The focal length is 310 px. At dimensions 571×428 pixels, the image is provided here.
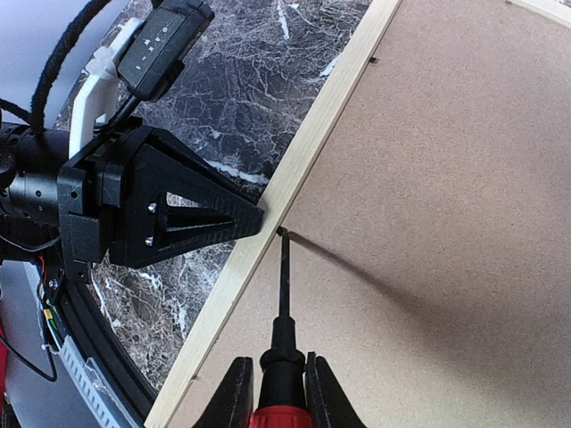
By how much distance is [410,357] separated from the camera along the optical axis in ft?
0.46

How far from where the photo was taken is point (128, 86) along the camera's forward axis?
0.12 meters

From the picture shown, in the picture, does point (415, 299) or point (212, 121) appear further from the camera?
point (212, 121)

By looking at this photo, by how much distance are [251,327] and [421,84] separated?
0.18 meters

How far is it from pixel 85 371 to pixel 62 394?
3.98 inches

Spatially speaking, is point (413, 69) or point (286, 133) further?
point (286, 133)

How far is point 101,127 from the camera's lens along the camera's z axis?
0.455 feet

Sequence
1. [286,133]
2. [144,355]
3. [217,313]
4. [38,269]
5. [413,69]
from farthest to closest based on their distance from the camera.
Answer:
[38,269] > [144,355] > [286,133] > [217,313] > [413,69]

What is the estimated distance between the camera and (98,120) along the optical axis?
0.452ft

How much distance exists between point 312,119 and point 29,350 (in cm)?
53.9

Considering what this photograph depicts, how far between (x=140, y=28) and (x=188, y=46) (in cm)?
2.4

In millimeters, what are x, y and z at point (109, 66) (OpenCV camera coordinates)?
(-75, -66, 111)

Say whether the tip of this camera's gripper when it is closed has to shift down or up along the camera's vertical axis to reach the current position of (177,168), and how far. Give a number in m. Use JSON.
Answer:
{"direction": "up", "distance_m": 0.074}

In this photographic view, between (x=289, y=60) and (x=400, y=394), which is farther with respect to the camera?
(x=289, y=60)

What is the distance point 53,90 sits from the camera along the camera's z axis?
39.1cm

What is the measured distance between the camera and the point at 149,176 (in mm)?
135

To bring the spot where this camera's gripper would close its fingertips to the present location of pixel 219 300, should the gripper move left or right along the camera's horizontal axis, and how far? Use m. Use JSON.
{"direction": "left", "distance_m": 0.037}

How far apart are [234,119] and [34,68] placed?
431 mm

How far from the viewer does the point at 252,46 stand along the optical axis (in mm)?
243

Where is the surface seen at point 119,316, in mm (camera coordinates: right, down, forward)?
(-154, 99, 261)

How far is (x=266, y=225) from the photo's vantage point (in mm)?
182

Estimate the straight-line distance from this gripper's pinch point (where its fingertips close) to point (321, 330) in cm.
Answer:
7.4

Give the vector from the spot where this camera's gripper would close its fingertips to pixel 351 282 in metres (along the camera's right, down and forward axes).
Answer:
(0.040, -0.015, 0.067)

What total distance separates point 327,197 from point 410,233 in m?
0.05

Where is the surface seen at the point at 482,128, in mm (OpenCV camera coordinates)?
(114, -48, 140)

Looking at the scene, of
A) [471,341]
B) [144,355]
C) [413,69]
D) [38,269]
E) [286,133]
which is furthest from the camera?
[38,269]

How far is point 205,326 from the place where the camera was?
191 millimetres
